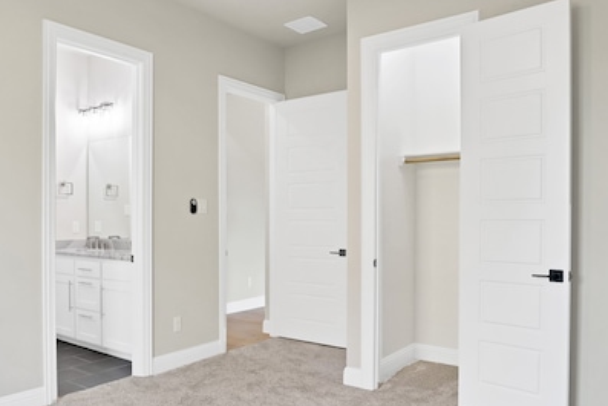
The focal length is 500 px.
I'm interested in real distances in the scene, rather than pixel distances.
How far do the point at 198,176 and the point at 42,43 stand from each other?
1.61 meters

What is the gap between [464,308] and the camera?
3.17m

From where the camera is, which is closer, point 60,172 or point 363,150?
point 363,150

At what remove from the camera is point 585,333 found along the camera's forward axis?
9.73 ft

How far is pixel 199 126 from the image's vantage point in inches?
166

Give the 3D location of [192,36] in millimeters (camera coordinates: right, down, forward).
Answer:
(-963, -1419, 4203)

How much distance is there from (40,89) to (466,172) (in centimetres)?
271

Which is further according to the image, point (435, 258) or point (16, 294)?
point (435, 258)

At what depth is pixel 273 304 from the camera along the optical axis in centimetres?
505

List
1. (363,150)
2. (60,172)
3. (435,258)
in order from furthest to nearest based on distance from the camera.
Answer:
(60,172) → (435,258) → (363,150)

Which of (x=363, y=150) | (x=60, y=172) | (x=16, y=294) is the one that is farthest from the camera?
(x=60, y=172)

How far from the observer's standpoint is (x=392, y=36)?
3.59 meters

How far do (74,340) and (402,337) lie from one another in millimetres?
3020

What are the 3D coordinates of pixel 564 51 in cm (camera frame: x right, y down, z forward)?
(135, -80, 290)

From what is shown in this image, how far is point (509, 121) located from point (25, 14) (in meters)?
2.98

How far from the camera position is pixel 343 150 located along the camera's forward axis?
15.6 feet

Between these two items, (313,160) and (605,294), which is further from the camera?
(313,160)

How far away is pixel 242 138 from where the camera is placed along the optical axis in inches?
270

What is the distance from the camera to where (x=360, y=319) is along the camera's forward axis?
362cm

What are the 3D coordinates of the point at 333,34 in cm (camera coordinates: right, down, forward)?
(26, -164, 504)

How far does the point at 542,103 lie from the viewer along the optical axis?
9.67 feet

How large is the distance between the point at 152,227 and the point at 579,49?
2955 mm

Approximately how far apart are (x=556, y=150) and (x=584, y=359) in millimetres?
1160
